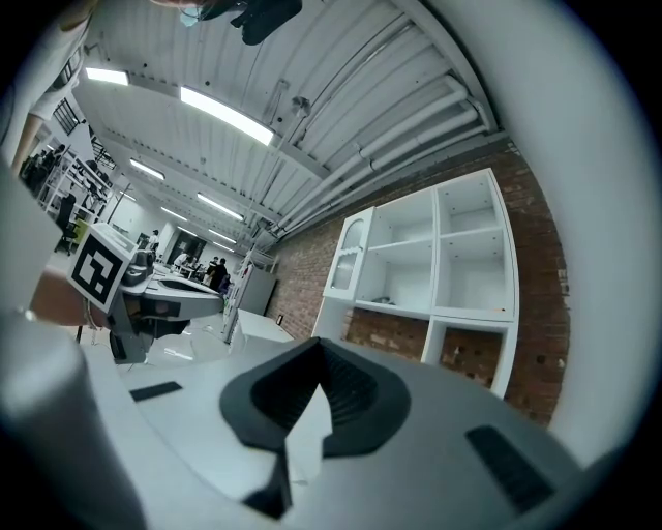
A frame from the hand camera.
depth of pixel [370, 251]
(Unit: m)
0.92 m.
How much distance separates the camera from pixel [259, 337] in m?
I'd estimate 1.34 m.
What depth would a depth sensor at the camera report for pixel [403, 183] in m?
It's 1.34 m away.
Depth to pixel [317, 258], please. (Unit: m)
Estimated at 2.11 m.
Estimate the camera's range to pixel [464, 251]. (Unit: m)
It's about 0.58 m away.
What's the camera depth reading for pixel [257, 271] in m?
2.74 m, roughly.
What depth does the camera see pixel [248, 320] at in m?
Somewhere near 1.82 m.
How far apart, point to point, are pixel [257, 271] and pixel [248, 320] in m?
Approximately 1.12 m.
